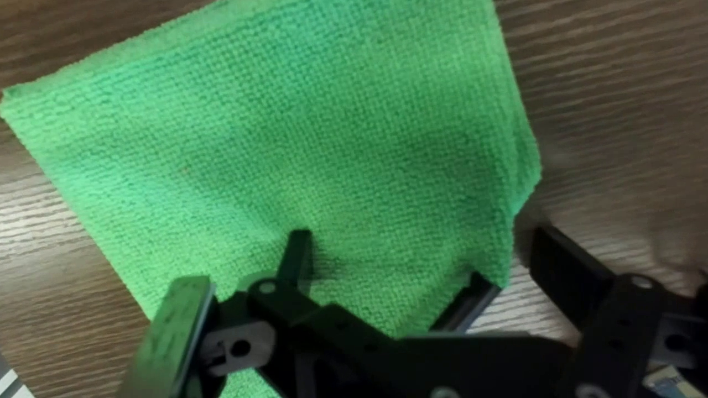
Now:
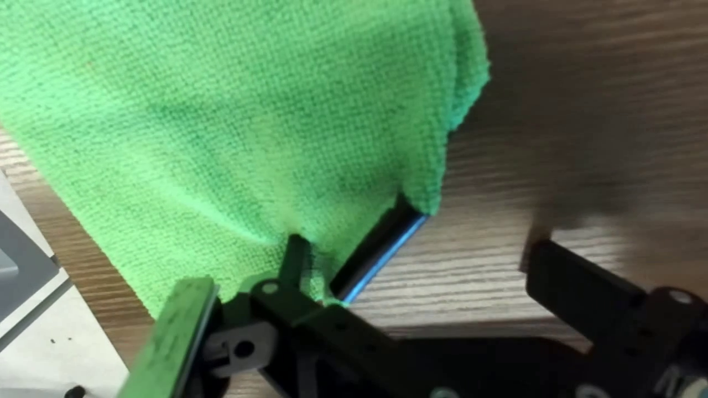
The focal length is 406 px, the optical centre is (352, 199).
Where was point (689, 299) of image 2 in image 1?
on the gripper
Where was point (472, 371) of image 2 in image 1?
on the gripper
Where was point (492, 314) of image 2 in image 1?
hidden
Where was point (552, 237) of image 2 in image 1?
moved
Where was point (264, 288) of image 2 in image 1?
on the gripper
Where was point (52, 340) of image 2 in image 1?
out of view
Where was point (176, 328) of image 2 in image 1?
on the gripper
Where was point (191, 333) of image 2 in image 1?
on the gripper
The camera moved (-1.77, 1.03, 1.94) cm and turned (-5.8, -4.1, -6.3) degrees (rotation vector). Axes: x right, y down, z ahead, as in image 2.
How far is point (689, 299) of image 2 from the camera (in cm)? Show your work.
In image 1: it moves with the camera, so can't triangulate
Depth ≈ 11.2 cm
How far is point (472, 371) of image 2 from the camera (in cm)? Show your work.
In image 1: it moves with the camera, so can't triangulate
Depth ≈ 8.4 cm
